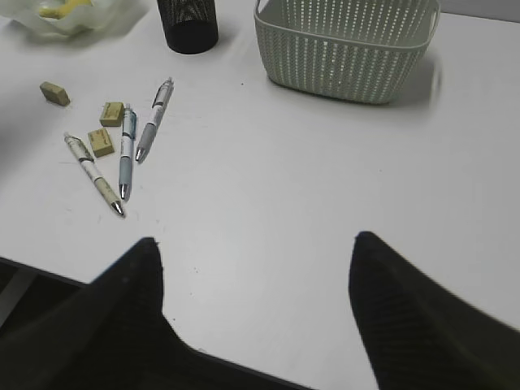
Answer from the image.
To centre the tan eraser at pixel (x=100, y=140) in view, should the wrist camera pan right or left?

left

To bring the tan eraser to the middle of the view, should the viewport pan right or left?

left

